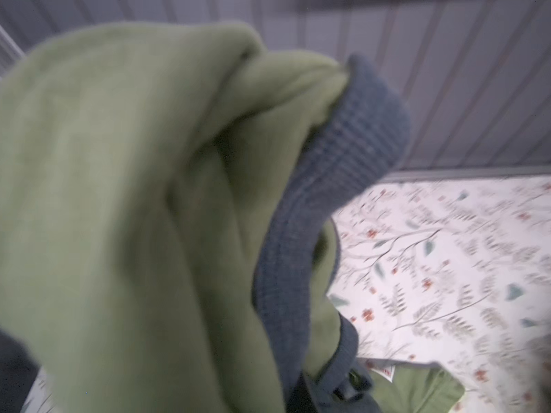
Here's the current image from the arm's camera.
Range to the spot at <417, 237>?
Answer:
416 millimetres
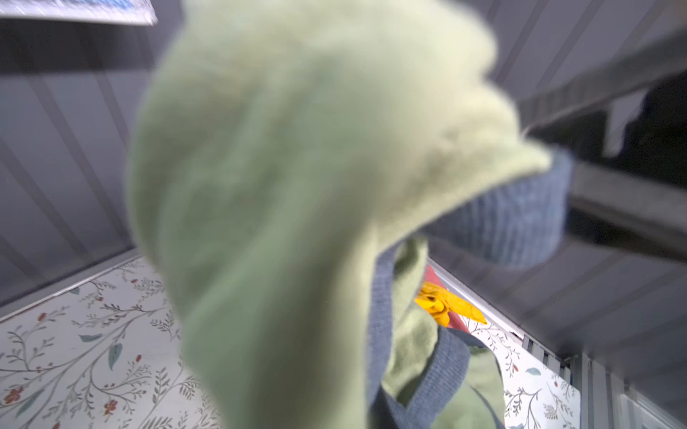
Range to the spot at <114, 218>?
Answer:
408 millimetres
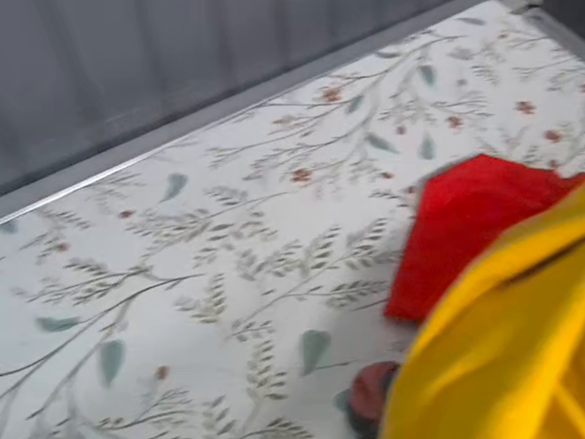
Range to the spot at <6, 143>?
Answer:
489 millimetres
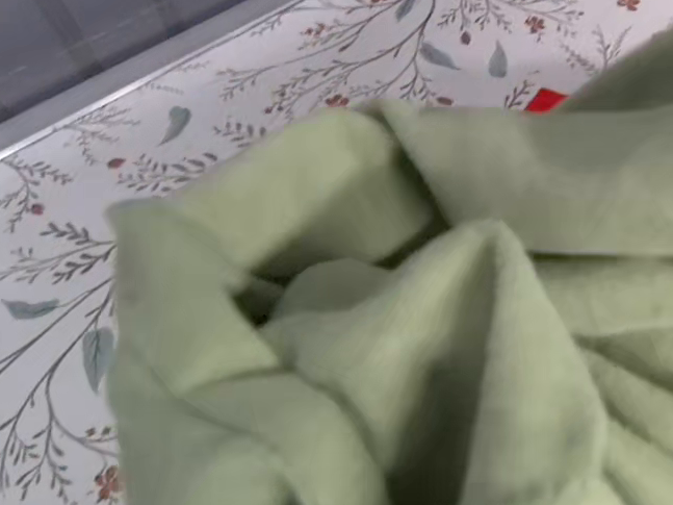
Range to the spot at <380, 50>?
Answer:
460 millimetres
